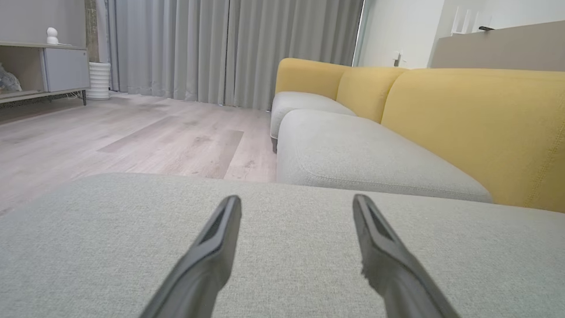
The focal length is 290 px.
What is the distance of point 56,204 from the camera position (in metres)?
0.363

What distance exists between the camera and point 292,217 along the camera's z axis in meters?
0.368

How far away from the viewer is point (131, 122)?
2.296m

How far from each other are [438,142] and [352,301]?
1.026 metres

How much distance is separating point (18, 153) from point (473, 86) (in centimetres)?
203.4

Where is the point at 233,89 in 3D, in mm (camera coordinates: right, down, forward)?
(-617, -876, 3713)

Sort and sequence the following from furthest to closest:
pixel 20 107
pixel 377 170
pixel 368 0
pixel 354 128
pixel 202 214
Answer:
pixel 368 0, pixel 20 107, pixel 354 128, pixel 377 170, pixel 202 214

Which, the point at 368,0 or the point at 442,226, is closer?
the point at 442,226

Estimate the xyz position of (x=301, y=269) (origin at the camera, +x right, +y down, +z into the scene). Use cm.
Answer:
(1.9, 10.9, 27.2)

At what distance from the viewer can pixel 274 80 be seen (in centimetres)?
368.5

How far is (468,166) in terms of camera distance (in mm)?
897

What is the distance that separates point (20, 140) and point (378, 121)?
2059mm

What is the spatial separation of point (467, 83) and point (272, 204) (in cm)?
96.3

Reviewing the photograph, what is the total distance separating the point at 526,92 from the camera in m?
0.743

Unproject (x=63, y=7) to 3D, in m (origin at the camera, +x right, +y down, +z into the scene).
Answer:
(-2.011, -1.396, 2.708)

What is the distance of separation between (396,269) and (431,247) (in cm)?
31.0

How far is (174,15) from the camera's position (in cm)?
344.8

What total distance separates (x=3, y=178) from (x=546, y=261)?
169.9 centimetres

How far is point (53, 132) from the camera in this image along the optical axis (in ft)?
5.922

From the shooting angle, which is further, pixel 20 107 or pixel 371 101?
pixel 20 107

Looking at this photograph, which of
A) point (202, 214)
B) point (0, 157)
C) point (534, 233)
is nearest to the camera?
point (202, 214)

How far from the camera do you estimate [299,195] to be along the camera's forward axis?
1.460ft

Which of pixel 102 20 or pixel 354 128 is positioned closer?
pixel 354 128
